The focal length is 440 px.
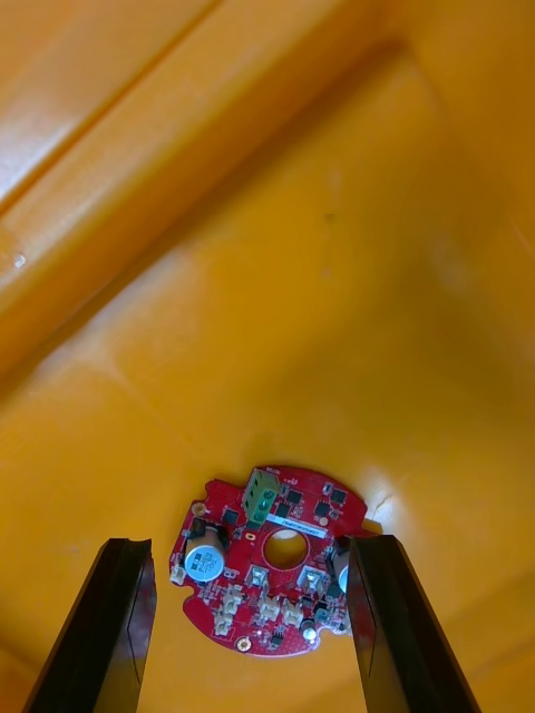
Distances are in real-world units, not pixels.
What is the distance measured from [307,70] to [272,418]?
0.400 feet

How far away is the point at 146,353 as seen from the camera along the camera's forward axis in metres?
0.171

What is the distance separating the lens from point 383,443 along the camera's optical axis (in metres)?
0.185

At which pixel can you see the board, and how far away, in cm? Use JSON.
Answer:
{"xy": [269, 564], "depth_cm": 18.9}

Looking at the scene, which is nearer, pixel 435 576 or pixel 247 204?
pixel 247 204

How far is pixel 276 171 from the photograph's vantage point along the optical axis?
153 millimetres

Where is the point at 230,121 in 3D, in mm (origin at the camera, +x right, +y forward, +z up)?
(-6, 101, 52)

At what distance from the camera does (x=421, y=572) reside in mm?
206

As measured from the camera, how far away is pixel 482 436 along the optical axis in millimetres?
185

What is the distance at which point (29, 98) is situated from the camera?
0.088 meters

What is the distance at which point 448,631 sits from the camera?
0.712 ft

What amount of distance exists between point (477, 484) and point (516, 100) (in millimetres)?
152

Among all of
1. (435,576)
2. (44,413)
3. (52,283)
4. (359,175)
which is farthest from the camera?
(435,576)

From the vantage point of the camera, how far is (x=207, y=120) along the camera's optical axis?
8.9cm

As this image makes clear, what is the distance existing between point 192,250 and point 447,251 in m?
0.095

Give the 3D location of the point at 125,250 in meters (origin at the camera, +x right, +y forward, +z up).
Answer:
(-0.043, 0.143, 0.031)

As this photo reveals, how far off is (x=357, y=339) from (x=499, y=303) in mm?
57

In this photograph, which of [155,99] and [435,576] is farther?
[435,576]
